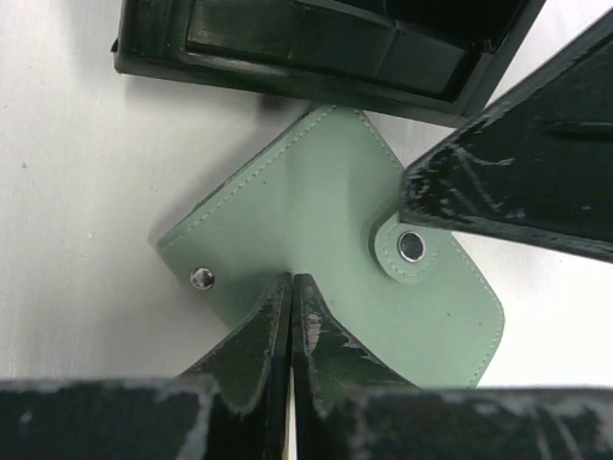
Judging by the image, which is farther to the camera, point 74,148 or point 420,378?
point 420,378

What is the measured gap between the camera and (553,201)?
10.3 centimetres

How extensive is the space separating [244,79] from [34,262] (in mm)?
73

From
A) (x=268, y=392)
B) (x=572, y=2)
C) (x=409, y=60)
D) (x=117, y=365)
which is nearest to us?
(x=268, y=392)

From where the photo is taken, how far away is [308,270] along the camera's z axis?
0.517 ft

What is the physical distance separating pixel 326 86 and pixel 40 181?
0.275ft

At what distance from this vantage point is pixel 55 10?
0.15m

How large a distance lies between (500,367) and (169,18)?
0.562ft

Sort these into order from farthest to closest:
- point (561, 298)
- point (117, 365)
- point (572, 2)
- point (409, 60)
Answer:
point (572, 2) → point (561, 298) → point (409, 60) → point (117, 365)

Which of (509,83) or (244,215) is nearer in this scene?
(244,215)

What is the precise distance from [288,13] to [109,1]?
6.1 cm

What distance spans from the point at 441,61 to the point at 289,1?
0.184ft

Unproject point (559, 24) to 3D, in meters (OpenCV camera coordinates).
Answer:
(0.137, -0.111, 0.277)

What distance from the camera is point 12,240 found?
13.0 centimetres

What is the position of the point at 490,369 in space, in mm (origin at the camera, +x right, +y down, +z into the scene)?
(71, 54, 200)

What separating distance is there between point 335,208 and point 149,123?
0.204 feet

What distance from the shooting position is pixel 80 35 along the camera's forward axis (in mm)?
149

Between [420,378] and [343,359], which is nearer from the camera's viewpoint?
[343,359]

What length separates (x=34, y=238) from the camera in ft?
0.44

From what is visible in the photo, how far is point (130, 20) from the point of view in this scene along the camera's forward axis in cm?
11.8

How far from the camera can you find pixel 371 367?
8.3cm

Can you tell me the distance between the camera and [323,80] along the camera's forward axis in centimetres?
14.9

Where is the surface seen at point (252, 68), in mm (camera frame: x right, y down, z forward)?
(-15, -44, 138)
